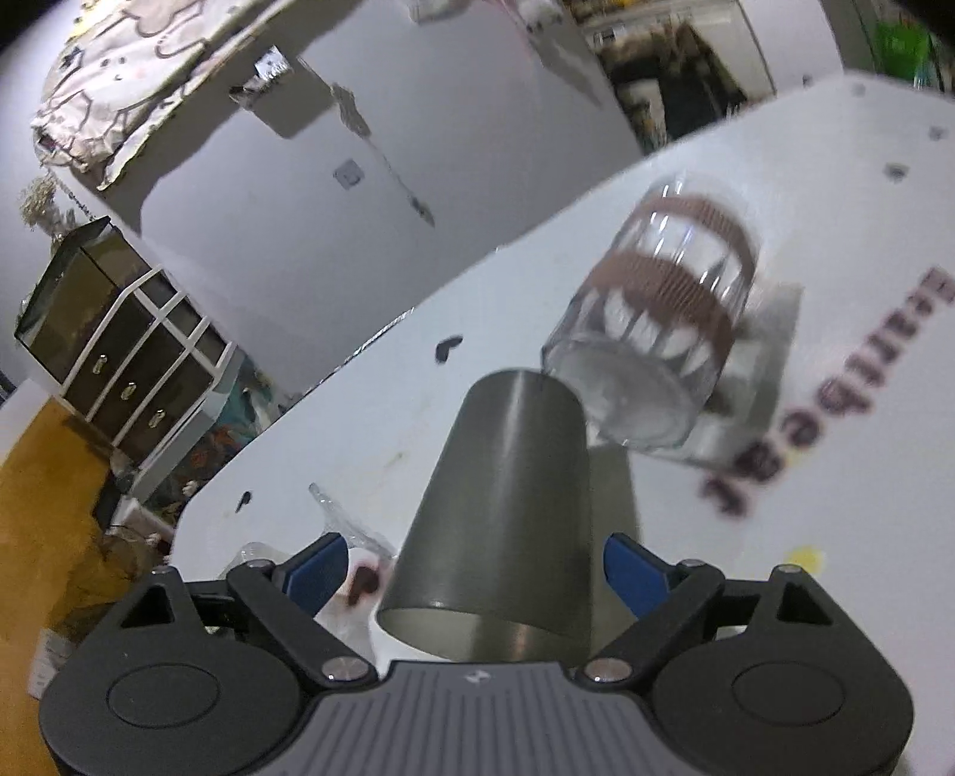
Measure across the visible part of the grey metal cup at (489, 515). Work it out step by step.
Physical size ≈ 5.6 cm
Edges: (417, 513), (590, 519)
Apparent size = sqrt((590 - 417)^2 + (519 - 513)^2) = 173 px
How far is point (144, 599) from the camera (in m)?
0.072
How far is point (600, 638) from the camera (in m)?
0.155
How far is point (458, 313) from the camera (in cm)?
38.1
